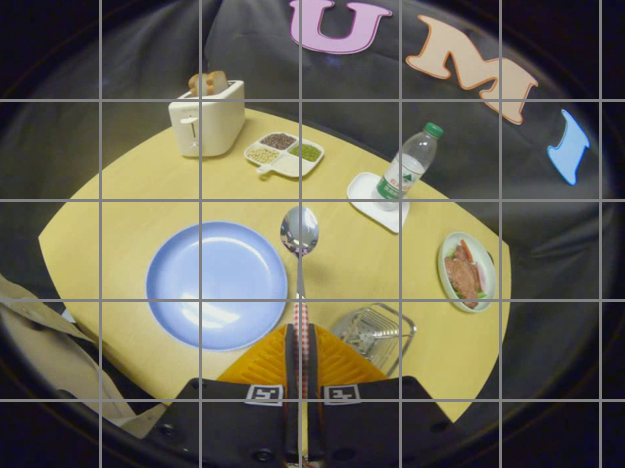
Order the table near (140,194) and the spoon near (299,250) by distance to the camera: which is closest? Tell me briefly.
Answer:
The spoon, it seems.
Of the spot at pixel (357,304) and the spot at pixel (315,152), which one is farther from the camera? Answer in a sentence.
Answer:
The farther one is the spot at pixel (315,152).
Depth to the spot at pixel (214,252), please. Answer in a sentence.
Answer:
I'd say 31.1 centimeters.
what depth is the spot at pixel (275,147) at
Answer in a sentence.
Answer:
The depth is 47.9 centimeters.
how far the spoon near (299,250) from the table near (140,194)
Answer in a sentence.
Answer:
They're about 41.0 centimeters apart.
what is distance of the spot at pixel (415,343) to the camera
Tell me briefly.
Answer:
Looks like 29.3 centimeters.
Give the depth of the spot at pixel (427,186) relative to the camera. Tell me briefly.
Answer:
Around 54.5 centimeters.
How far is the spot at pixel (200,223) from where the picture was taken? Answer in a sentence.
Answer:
It's about 31.4 centimeters away.
